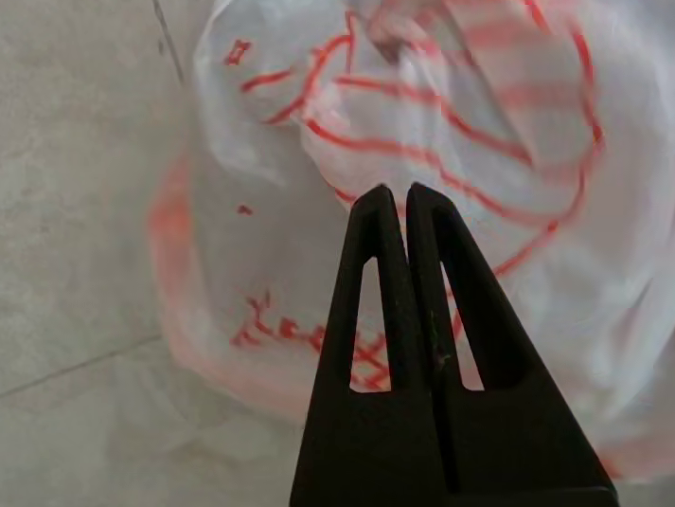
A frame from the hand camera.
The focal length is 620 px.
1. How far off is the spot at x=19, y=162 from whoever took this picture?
42.8 centimetres.
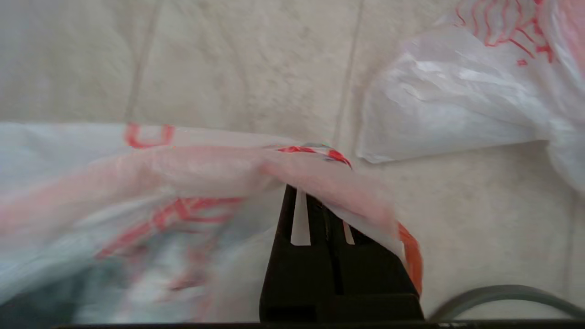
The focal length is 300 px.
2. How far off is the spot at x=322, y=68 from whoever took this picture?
41.0 centimetres.
